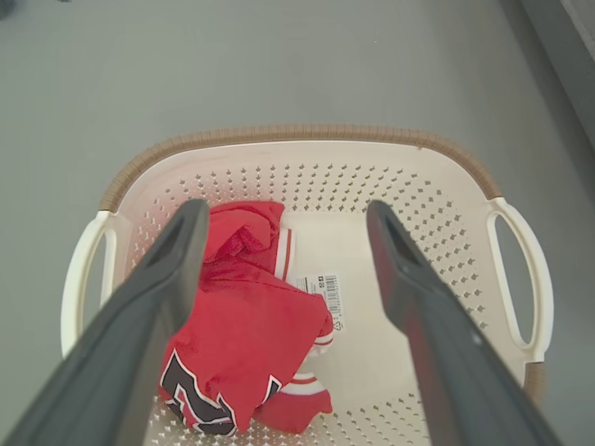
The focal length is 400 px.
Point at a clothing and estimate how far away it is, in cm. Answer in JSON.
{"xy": [258, 325], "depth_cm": 32.0}
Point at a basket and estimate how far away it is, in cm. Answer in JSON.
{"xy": [320, 169], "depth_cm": 35.7}
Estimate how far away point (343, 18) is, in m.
0.549
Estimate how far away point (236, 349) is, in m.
0.318
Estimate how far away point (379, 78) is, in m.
0.520
